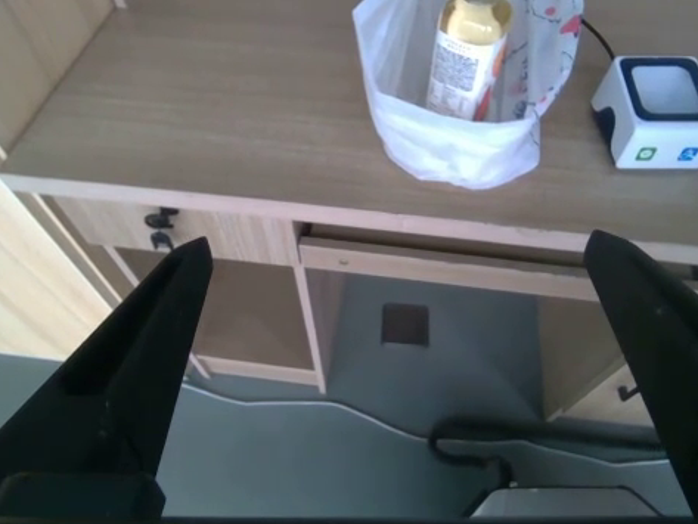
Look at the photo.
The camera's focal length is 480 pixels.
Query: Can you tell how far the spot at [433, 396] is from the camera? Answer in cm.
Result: approx. 108.5cm
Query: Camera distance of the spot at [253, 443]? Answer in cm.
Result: approx. 103.0cm
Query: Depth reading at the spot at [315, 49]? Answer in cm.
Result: approx. 63.1cm
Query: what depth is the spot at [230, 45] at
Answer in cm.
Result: approx. 63.6cm
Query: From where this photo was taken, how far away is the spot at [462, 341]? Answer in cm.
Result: approx. 115.4cm
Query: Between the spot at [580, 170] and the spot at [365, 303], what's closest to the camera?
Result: the spot at [580, 170]
